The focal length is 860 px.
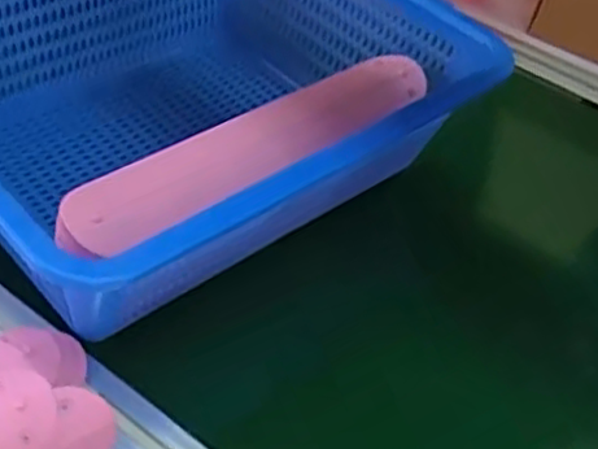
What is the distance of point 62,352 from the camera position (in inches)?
18.84

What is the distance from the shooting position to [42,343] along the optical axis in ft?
1.570

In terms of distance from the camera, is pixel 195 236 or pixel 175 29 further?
pixel 175 29

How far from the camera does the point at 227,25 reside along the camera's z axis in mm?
739

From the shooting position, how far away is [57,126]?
0.664 m

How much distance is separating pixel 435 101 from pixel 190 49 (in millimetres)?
255

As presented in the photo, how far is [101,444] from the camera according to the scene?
453mm

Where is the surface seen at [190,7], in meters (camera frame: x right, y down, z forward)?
(-0.093, -0.185, 0.721)

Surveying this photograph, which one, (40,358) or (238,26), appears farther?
(238,26)

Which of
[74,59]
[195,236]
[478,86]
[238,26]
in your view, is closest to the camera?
[195,236]

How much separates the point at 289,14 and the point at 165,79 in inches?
4.80

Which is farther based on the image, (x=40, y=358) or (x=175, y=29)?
(x=175, y=29)

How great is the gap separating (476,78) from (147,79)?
0.278 meters

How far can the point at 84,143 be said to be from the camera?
2.214 ft

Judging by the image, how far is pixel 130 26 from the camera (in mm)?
691

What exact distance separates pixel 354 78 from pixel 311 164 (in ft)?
0.461

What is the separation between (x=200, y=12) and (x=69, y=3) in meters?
0.125

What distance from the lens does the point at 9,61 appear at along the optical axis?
0.623m

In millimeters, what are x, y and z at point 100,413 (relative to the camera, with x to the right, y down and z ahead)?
(-106, 101, 453)

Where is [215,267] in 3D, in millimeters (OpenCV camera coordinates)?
(-54, 28, 550)

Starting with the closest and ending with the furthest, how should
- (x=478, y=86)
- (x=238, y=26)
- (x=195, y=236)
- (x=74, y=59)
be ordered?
(x=195, y=236) → (x=478, y=86) → (x=74, y=59) → (x=238, y=26)

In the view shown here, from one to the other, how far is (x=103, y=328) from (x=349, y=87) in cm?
24.3

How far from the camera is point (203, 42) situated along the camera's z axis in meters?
0.733
